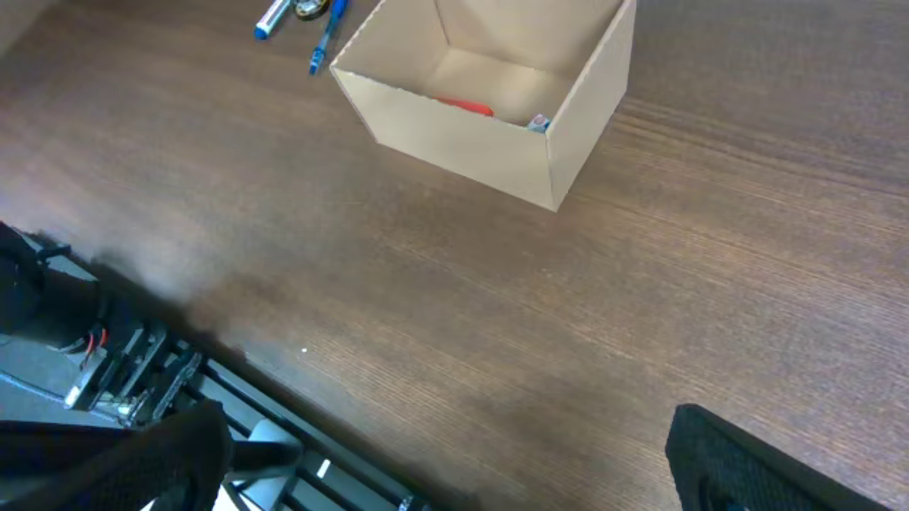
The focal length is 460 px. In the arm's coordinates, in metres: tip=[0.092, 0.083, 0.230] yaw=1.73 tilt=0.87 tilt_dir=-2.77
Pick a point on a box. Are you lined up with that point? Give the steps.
Box: pixel (529, 57)
Spot straight below the gripper: (540, 445)
Offset right in the image ≈ 0.015 m, ignoring height (the point only appears left of the landing spot because of the viewpoint)
Offset up in the image ≈ 0.338 m
Image right, in the arm's axes = (cos(yaw), sin(yaw)) = (cos(1.73), sin(1.73)) = (-0.159, 0.987)
Image up, in the arm's axes = (-sin(yaw), cos(yaw)) = (-0.987, -0.159)
Move = offset right × image right + offset up × image up = 0.015 × (-0.159, 0.987) + 0.338 × (-0.987, -0.159) = (-0.336, -0.039) m
New position = tip + move = (0.092, 0.083) + (-0.336, -0.039) = (-0.244, 0.044) m
Length of the move = √((-0.336)² + (-0.039)²) = 0.338 m
Lined up (within 0.02 m)? 0.338 ≥ 0.02, so no
